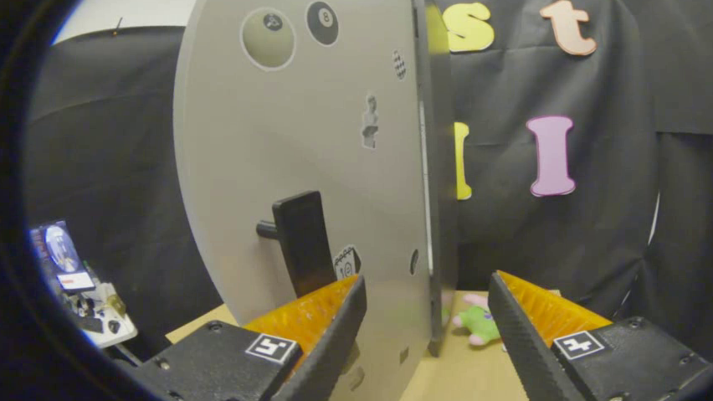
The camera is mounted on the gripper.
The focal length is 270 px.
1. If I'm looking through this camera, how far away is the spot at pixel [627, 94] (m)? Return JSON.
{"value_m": 0.50}
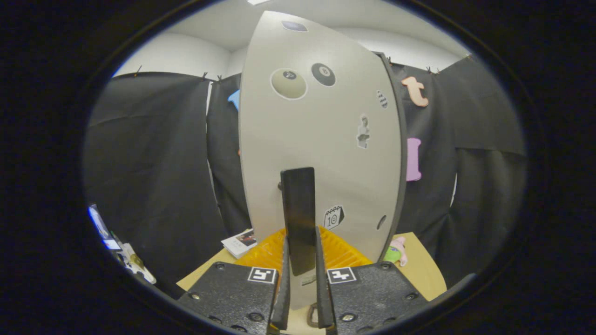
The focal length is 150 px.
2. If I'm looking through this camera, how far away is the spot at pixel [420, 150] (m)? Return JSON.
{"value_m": 0.65}
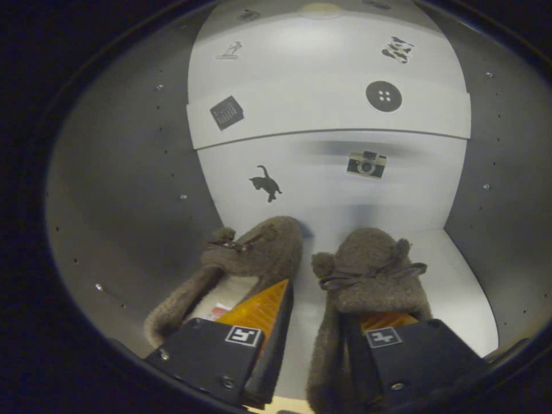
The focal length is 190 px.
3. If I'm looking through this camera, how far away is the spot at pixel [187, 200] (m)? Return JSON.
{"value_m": 0.14}
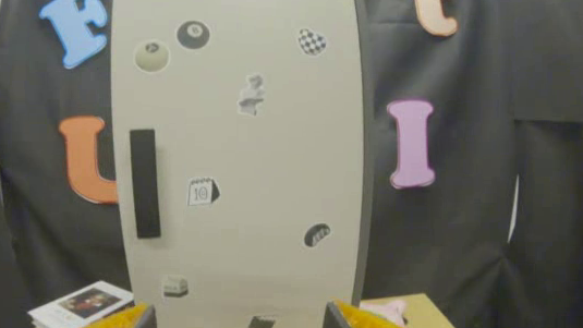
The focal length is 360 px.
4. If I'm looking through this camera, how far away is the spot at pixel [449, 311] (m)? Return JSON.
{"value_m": 1.17}
